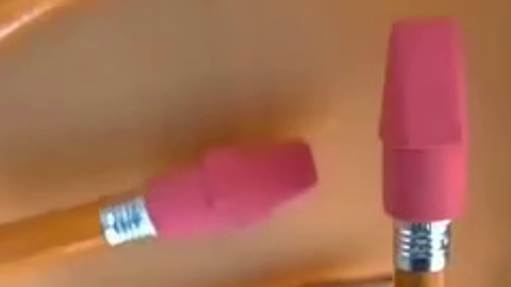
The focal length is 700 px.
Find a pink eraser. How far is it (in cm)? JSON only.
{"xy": [423, 78], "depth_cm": 8.2}
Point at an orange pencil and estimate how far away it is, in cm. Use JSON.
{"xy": [214, 197], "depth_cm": 10.0}
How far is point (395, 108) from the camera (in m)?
0.08
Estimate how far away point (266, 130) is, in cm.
10.6
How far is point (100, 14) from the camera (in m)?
0.09
